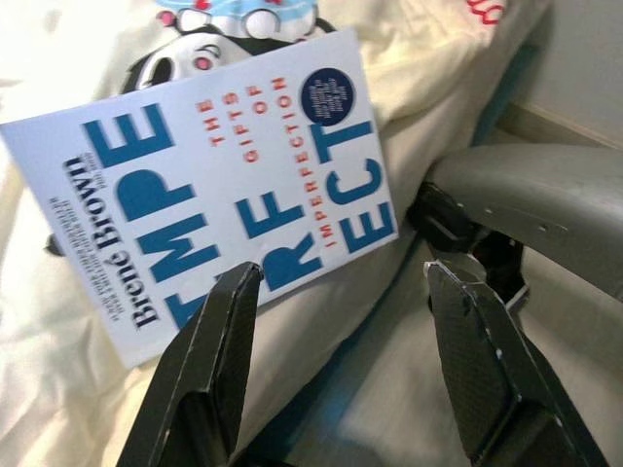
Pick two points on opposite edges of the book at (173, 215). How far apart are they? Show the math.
Physical span ≈ 19.0 cm
Edge pixels: (60, 247), (382, 157)
Apparent span = √((382 − 60)² + (247 − 157)²) = 334 px
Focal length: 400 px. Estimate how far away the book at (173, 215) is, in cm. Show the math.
Distance from the camera = focal length × physical span ÷ apparent span = 400 × 19.0 ÷ 334 = 22.8 cm
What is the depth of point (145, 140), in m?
0.208
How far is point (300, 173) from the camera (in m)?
0.244
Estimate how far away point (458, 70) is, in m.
0.347
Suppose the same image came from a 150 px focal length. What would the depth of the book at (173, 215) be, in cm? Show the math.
Distance from the camera = focal length × physical span ÷ apparent span = 150 × 19.0 ÷ 334 = 8.5 cm
